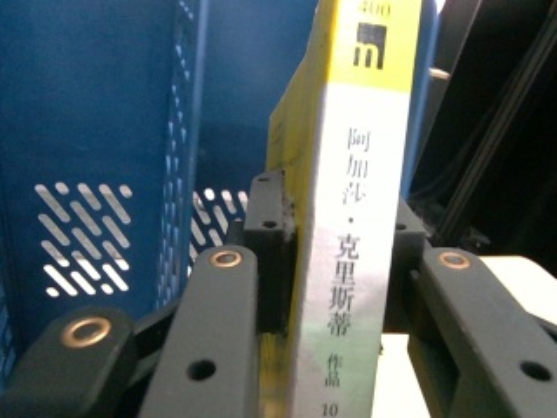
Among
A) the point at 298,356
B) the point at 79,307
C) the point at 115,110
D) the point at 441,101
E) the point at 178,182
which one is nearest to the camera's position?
the point at 298,356

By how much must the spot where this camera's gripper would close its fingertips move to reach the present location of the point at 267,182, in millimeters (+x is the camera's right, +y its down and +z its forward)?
(-18, -10, 1)

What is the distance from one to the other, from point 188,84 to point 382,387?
0.285m

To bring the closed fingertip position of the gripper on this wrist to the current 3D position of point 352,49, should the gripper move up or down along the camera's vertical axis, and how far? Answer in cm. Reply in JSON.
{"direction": "up", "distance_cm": 3.3}

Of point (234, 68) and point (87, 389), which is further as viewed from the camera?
point (234, 68)

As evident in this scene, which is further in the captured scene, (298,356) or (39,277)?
(39,277)

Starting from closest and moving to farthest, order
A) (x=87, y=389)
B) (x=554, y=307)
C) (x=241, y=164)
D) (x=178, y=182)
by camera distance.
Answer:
(x=87, y=389)
(x=178, y=182)
(x=241, y=164)
(x=554, y=307)

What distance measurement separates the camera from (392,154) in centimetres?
7.4

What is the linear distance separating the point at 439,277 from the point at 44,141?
0.202m

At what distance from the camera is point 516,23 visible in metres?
1.257

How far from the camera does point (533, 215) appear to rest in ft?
4.405

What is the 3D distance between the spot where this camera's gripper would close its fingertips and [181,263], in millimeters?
50

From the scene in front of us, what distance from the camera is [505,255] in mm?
1457

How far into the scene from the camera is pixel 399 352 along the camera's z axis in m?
0.342

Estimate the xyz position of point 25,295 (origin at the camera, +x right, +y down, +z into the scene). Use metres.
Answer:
(-0.159, 0.054, 0.243)

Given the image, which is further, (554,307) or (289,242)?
(554,307)

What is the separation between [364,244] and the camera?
74mm

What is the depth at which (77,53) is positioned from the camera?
0.593 ft

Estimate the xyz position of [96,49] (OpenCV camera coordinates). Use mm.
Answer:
(-86, -76, 182)

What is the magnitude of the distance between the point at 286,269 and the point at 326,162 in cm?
2.6

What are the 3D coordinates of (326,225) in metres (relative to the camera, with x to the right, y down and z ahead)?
(0.009, 0.003, 0.074)

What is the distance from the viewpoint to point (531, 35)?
124.8cm

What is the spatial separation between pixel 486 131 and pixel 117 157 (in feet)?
5.074

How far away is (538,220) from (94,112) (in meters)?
1.539

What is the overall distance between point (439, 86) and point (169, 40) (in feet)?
5.328

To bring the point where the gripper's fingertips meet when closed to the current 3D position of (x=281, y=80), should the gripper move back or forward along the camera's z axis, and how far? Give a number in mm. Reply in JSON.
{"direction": "forward", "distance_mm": 105}

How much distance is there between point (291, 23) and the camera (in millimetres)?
201
